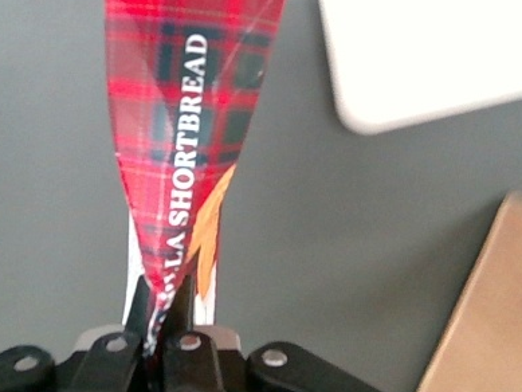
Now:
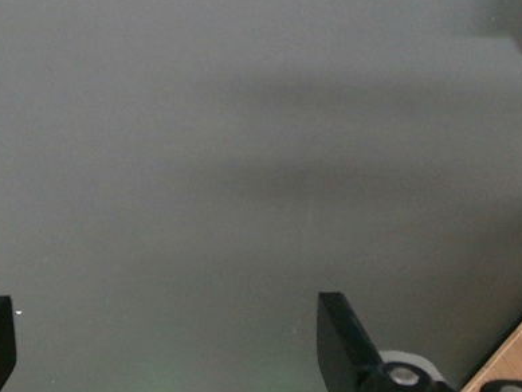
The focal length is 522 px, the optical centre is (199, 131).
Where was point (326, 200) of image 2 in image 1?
hidden
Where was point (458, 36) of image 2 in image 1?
[271, 129]
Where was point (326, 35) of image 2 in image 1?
hidden
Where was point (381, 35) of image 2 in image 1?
hidden
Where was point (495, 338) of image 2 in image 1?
out of view
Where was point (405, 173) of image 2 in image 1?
[264, 266]
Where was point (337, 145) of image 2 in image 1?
hidden
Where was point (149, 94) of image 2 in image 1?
out of view
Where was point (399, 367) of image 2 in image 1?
on the gripper
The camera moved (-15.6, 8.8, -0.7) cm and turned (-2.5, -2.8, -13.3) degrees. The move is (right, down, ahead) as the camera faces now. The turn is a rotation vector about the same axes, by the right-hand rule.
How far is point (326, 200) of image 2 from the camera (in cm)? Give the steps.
Match in image 1: hidden, so can't triangulate
Depth by eye ≈ 56.9 cm
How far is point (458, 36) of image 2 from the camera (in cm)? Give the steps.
Match in image 1: (271, 129)
Lens distortion: small
With the camera's turn undone = (271, 129) rotated by (2.5, 2.8, 13.3) degrees = (298, 126)
Disparity in x = 298 - 458 = -160 px
Pixels from centre = 298 - 199 = 99 px
Depth = (focal length × move right - pixels from centre × move ahead) / disparity = (522 × (-15.6) - 99 × (-0.7)) / (-160) = (-8143.2 - (-69.3)) / (-160) = -8073.9 / (-160) = 50.5 cm
